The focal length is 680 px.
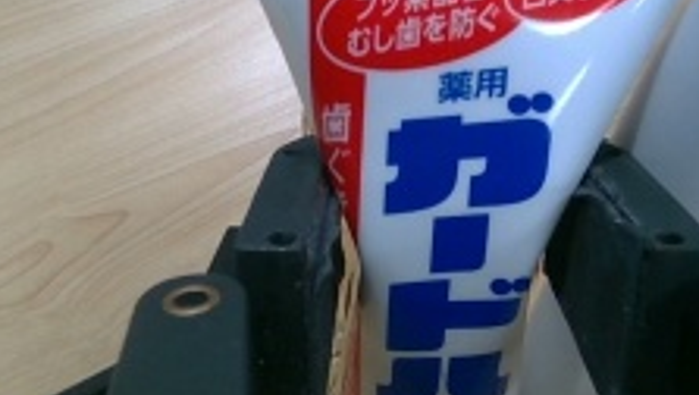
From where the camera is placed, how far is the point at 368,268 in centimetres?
8.9

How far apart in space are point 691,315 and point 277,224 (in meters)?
0.046

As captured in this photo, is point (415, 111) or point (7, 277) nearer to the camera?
point (415, 111)

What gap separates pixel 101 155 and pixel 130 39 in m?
0.072

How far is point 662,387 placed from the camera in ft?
0.251

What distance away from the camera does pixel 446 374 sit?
9.6 centimetres

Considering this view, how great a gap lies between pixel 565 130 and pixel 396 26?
0.94 inches

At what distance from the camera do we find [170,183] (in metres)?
0.248

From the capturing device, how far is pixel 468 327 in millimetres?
92

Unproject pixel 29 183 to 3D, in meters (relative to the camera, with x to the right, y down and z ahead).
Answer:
(-0.113, -0.005, 0.245)

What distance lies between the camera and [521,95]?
0.252ft

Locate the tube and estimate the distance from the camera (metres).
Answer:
(465, 230), 0.085 metres

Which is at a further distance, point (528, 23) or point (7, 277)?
point (7, 277)

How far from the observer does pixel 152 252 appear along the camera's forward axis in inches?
8.98

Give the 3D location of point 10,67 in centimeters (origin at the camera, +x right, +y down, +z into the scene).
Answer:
(-14.1, -5.5, 28.6)

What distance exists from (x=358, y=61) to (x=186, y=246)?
167 mm

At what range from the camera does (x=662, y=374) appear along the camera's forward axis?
7.6 cm
